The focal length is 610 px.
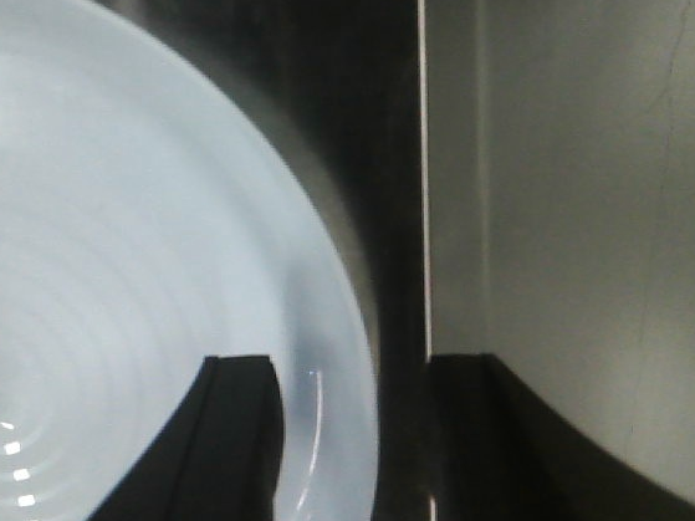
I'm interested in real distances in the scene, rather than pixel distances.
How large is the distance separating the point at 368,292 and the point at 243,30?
6.5cm

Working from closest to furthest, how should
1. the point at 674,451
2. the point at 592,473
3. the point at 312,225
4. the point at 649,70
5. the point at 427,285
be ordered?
1. the point at 592,473
2. the point at 312,225
3. the point at 427,285
4. the point at 649,70
5. the point at 674,451

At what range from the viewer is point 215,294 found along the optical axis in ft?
0.48

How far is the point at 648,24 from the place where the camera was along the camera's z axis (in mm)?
798

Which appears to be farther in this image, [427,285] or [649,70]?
[649,70]

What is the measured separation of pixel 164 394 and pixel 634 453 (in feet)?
3.06

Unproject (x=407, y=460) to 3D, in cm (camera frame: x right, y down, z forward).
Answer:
(1.5, 4.9, 15.4)

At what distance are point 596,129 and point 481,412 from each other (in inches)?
32.39

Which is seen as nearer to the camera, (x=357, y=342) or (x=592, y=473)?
(x=592, y=473)

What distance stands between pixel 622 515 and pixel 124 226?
118mm

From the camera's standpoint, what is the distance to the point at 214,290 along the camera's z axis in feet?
0.48

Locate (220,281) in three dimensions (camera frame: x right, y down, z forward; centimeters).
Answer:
(-3.0, 0.5, 14.7)

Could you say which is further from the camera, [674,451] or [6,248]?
[674,451]

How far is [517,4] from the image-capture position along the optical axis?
0.81 meters

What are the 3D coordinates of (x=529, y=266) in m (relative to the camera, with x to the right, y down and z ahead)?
(0.254, 0.008, 0.873)

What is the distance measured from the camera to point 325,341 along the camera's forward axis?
0.14m

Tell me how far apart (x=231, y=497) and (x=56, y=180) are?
9.9 centimetres

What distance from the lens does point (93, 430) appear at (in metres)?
0.16

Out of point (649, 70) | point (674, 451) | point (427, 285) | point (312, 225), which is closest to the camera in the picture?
point (312, 225)

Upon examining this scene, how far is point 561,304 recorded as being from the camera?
0.88m

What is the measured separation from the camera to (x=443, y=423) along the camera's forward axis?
9.2cm

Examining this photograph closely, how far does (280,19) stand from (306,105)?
0.02 m

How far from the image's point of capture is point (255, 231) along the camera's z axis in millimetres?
142
